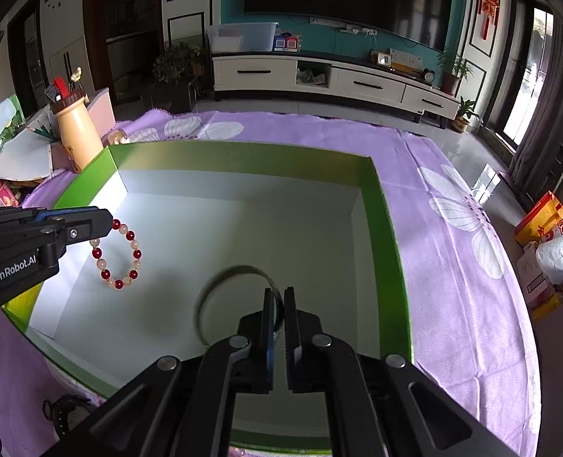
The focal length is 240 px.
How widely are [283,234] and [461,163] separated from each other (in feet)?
6.041

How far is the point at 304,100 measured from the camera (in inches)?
64.82

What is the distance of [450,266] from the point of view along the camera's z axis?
20.8 centimetres

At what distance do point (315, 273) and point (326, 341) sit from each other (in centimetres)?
12.2

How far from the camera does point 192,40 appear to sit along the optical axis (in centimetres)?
137.8

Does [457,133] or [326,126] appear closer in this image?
[326,126]

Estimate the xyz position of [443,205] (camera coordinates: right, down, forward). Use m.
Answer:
(0.226, -0.034, 0.273)

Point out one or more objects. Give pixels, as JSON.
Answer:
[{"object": "dark watch", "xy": [64, 413]}, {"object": "thin metal bangle", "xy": [223, 277]}]

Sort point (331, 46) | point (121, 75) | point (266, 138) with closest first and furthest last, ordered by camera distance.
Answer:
point (266, 138)
point (331, 46)
point (121, 75)

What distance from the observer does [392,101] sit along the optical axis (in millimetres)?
1536

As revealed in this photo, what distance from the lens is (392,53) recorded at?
1.434 metres

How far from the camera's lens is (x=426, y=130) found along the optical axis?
161.9cm

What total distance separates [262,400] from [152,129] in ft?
1.532

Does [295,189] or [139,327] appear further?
[295,189]

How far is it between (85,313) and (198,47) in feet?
6.553

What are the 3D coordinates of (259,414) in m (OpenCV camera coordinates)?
(-0.015, 0.124, 0.121)

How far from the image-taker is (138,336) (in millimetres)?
150

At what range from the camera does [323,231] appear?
8.97 inches
